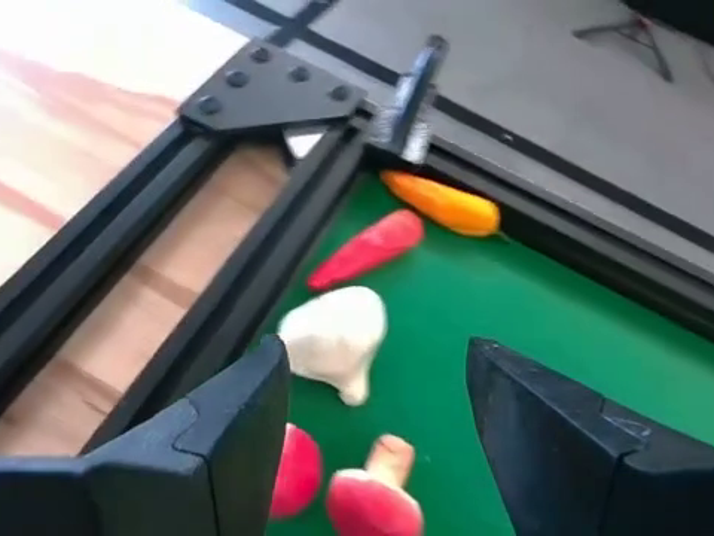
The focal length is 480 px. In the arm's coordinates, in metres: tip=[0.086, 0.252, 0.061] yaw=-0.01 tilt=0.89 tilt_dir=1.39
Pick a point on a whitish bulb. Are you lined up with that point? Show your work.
Whitish bulb: at (335, 338)
Spot straight below the gripper: (325, 426)
Gap right in the image ≈ -0.001 m
Gap up in the image ≈ 0.023 m
Image right, in the arm's axes = (cos(yaw), sin(yaw)) = (cos(-0.01), sin(-0.01)) = (1.000, -0.010)
Image up, in the arm's axes = (-sin(yaw), cos(yaw)) = (0.010, 1.000)
Move = gap right * image right + gap up * image up = -0.001 * (1.000, -0.010) + 0.023 * (0.010, 1.000) = (-0.001, 0.023) m
Goal = tip + move = (0.086, 0.252) + (-0.001, 0.023) = (0.085, 0.275) m
Distance to move = sqrt((-0.001)^2 + 0.023^2) = 0.023 m
Lined up (within 0.02 m)? 0.023 >= 0.02, so no
